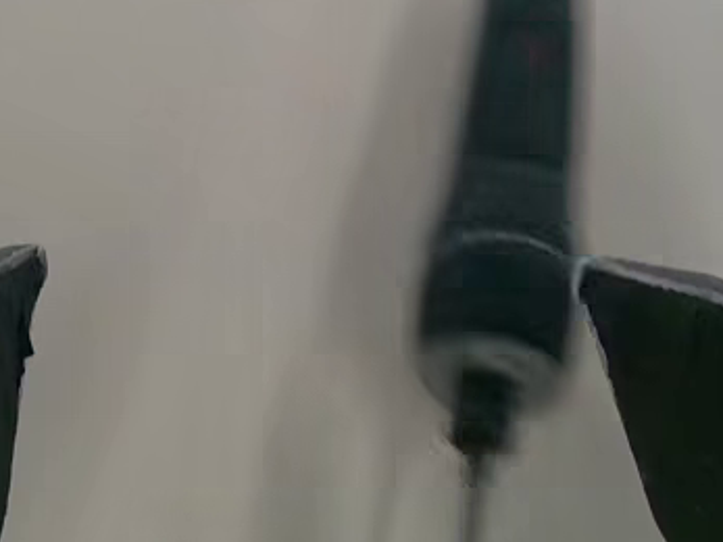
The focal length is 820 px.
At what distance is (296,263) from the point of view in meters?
0.21

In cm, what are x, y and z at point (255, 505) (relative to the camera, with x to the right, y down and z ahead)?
(-2.3, 4.9, 17.9)

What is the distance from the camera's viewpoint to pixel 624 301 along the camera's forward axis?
0.319 ft

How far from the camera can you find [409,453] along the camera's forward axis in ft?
0.62

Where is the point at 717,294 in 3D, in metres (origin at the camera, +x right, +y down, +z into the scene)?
(0.033, 0.002, 0.082)

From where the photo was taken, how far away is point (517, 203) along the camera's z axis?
19.0 centimetres

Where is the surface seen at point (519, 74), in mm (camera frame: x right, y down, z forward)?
(42, -52, 220)

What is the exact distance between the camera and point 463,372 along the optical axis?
173mm

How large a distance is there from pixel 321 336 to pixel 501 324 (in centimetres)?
5.0

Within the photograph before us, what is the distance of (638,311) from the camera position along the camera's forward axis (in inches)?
3.71

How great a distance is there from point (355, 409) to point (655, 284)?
112 millimetres

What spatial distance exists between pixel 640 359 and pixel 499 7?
173mm

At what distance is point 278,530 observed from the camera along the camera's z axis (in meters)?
0.18

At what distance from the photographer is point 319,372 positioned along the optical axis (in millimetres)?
198

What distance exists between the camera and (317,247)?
217 mm
